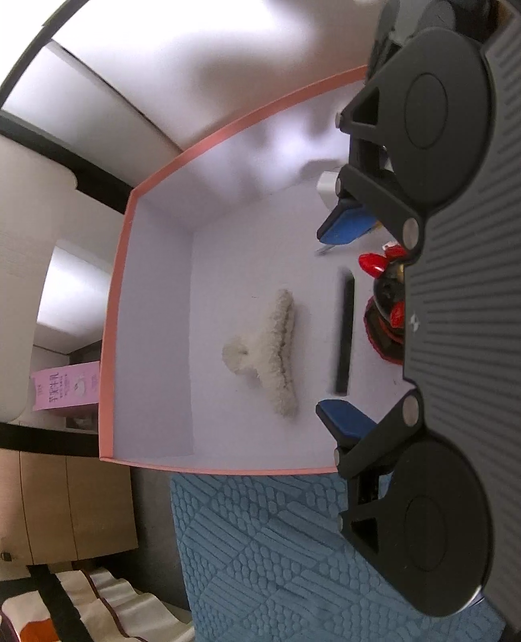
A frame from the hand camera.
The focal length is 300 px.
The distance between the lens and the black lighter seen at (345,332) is 25 cm.
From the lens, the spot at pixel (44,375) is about 92 cm away.
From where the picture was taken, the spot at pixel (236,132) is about 25 cm away.
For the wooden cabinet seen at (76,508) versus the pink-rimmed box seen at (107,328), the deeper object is the wooden cabinet.
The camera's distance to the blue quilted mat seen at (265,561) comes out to 21 cm.
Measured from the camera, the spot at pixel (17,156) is 21 cm away.
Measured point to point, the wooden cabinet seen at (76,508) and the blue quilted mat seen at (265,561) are 68 cm apart.
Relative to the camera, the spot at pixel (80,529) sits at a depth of 57 cm.
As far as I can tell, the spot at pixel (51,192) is 25 cm from the camera.
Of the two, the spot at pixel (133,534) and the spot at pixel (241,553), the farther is the spot at pixel (133,534).
